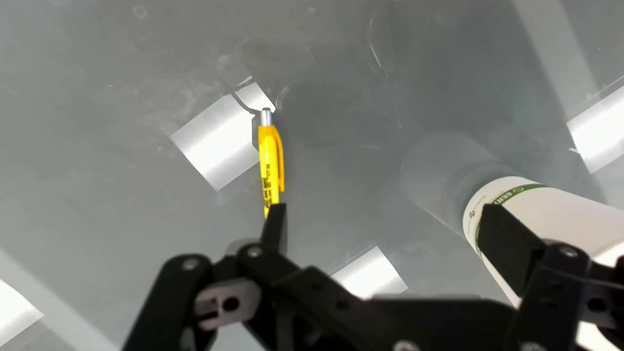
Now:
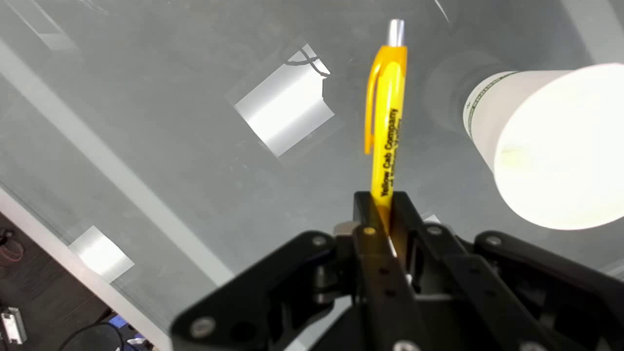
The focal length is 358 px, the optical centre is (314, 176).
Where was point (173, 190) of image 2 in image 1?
[107, 310]
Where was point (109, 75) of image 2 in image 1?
[20, 172]
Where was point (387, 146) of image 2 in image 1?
moved
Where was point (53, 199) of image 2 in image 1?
out of view
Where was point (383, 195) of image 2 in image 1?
moved
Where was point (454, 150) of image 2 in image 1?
[450, 257]
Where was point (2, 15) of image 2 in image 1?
out of view
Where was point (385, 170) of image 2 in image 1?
moved
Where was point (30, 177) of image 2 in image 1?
out of view
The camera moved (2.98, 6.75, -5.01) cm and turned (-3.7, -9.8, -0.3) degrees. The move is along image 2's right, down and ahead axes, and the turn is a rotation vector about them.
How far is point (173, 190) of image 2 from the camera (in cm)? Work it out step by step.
Same point in image 1: (107, 310)
Lens distortion: small
Without the rotation = (107, 310) rotated by (3.7, 9.8, 0.3) degrees = (185, 274)
Shift in y = 274 − 190 = 84 px
Pixels from centre = 274 − 176 = 98 px
Depth = (focal length × move down − pixels from centre × move ahead) / shift = (358 × 6.75 − 98 × (-5.01)) / 84 = (2416.5 − (-490.98)) / 84 = 2907.48 / 84 = 34.6 cm
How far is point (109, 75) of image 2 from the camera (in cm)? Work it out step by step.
Same point in image 1: (20, 172)
Lens distortion: small
Without the rotation = (20, 172) rotated by (3.7, 9.8, 0.3) degrees = (110, 149)
Shift in y = 149 − 75 = 74 px
Pixels from centre = 149 − 176 = -27 px
Depth = (focal length × move down − pixels from centre × move ahead) / shift = (358 × 6.75 − (-27) × (-5.01)) / 74 = (2416.5 − 135.27) / 74 = 2281.23 / 74 = 30.8 cm
